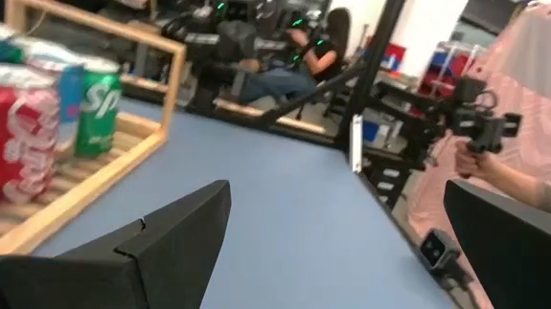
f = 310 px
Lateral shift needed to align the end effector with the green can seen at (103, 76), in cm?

Left 27.0 cm

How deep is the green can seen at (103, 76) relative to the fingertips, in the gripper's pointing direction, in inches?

11.5 in

